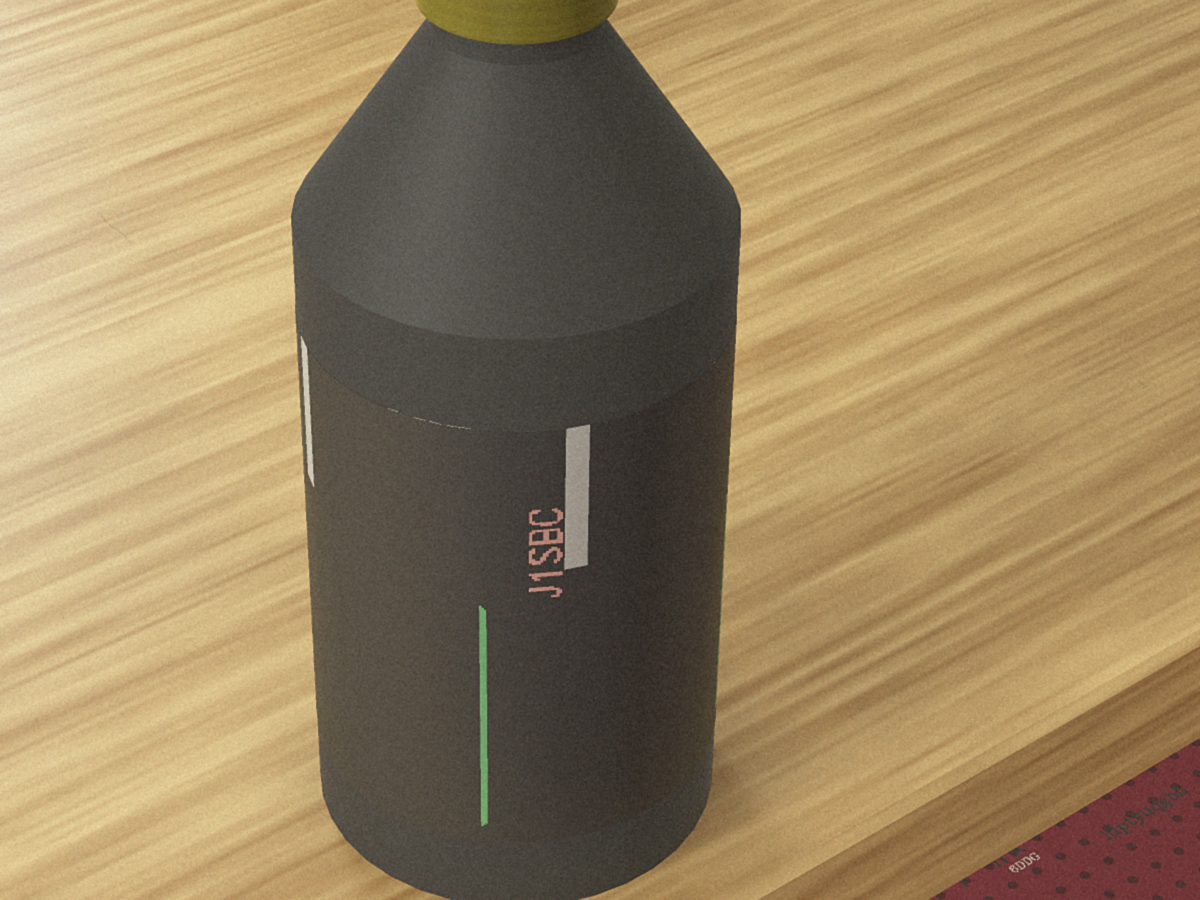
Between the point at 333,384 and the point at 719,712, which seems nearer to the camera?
the point at 333,384

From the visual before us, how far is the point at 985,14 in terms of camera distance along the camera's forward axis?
0.76 metres

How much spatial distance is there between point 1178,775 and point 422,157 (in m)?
1.35

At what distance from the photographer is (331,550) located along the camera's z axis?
475mm

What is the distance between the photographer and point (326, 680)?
1.632 ft

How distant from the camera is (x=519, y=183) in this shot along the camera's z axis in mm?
431

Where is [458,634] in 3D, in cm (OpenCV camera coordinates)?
(-2.2, 2.9, 46.7)

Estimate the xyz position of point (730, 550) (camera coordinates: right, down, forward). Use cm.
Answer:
(2.5, 2.0, 58.0)

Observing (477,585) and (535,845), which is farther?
(535,845)

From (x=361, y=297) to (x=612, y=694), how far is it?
0.269 ft

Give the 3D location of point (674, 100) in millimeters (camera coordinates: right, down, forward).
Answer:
(18, -84, 719)

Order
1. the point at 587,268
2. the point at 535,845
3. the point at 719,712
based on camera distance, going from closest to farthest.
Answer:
1. the point at 587,268
2. the point at 535,845
3. the point at 719,712

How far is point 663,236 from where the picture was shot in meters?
0.44

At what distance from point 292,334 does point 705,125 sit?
5.03 inches

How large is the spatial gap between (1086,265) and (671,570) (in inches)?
8.77

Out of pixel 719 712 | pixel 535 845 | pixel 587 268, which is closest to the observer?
pixel 587 268

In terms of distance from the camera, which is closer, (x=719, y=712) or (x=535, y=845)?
(x=535, y=845)

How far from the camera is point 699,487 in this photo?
0.47 metres

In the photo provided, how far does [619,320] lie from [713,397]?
0.03 meters

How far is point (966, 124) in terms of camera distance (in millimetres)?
712

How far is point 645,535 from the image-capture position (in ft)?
1.52

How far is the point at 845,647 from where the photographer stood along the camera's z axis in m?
0.56

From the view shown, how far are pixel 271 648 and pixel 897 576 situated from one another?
4.74 inches
